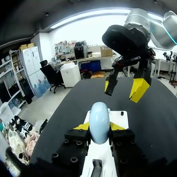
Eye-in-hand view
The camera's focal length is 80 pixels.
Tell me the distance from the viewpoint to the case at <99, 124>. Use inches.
2.9 in
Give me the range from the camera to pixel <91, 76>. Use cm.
245.5 cm
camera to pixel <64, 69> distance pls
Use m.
2.119 m
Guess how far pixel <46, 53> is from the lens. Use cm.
302.1 cm
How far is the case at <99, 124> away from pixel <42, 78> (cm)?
356.9 cm
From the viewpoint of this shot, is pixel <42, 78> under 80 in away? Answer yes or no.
no
